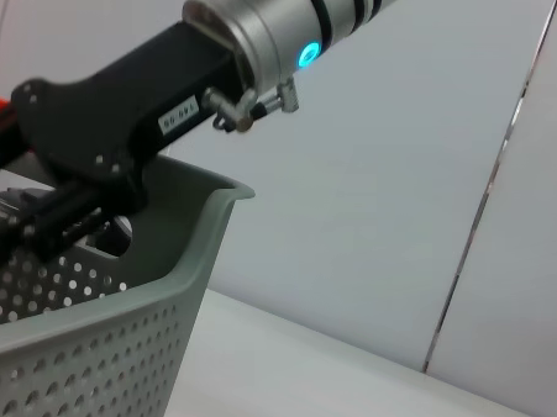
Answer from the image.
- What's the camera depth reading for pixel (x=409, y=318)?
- 86.1 cm
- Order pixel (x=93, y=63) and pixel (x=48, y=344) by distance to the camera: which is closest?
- Pixel (x=48, y=344)
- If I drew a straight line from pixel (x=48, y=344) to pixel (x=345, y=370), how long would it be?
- 58.4 cm
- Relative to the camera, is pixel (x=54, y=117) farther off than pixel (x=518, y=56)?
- No
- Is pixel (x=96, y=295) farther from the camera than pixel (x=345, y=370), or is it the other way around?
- Pixel (x=345, y=370)
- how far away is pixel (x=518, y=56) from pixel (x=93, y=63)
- 44.6 cm
